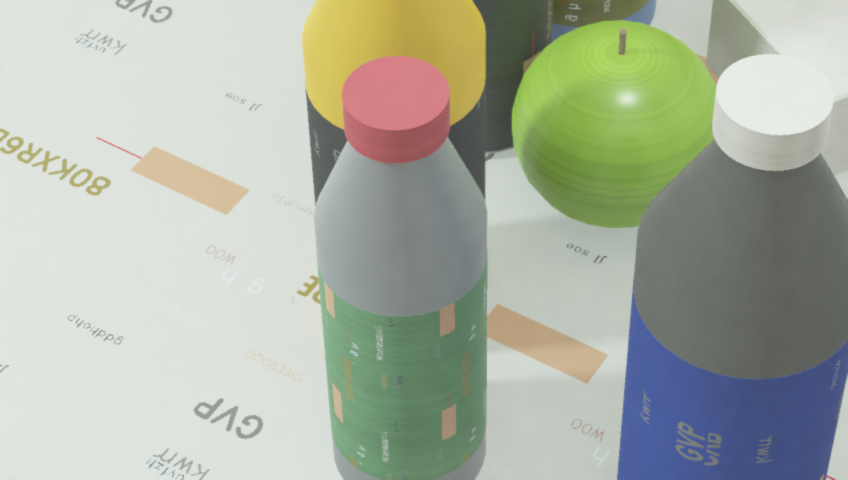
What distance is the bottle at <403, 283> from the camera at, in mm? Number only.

609

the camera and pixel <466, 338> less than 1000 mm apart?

Yes

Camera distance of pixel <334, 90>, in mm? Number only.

649

